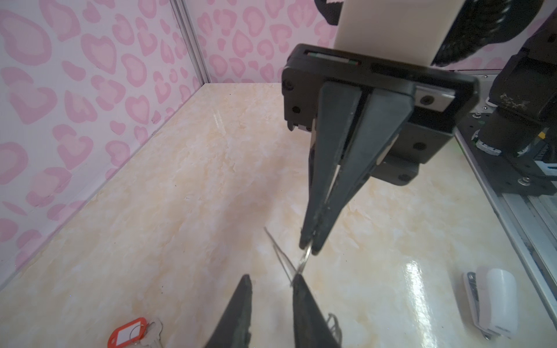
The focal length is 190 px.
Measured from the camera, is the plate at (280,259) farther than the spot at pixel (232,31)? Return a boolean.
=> False
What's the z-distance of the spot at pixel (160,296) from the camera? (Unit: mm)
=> 265 mm.
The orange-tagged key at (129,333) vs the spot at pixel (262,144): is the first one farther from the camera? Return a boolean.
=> False
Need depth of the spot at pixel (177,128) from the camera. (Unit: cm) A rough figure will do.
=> 54 cm.
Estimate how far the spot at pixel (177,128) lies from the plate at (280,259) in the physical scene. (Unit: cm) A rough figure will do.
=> 45 cm.
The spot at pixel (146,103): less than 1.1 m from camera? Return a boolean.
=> True
